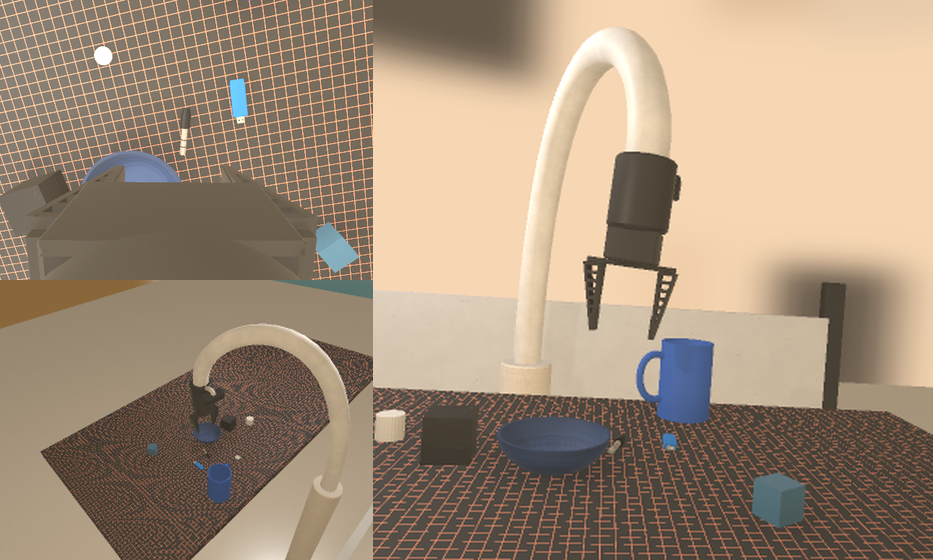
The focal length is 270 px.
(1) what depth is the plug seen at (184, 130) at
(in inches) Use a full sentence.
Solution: Relative to the camera, the plug seen at (184, 130) sits at a depth of 11.3 inches.
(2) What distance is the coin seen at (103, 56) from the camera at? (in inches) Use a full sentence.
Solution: The distance between the camera and the coin seen at (103, 56) comes out to 11.0 inches.
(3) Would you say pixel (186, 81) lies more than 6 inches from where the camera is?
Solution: Yep
